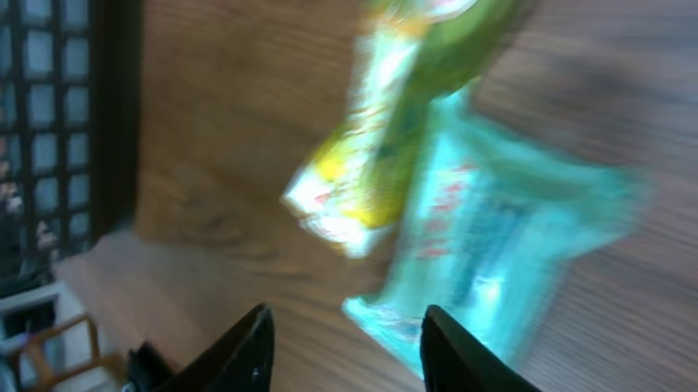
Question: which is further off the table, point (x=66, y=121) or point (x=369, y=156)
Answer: point (x=66, y=121)

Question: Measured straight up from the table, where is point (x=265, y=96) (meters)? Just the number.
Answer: 0.000

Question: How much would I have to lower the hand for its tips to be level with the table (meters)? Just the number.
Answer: 0.097

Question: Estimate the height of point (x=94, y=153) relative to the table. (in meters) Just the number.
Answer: 0.026

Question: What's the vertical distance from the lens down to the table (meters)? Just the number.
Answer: 0.169

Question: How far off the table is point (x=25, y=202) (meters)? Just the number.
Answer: 0.077

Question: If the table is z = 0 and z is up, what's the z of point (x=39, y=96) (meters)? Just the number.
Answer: 0.062

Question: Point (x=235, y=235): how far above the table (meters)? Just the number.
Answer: 0.000

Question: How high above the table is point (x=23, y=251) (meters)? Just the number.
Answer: 0.082

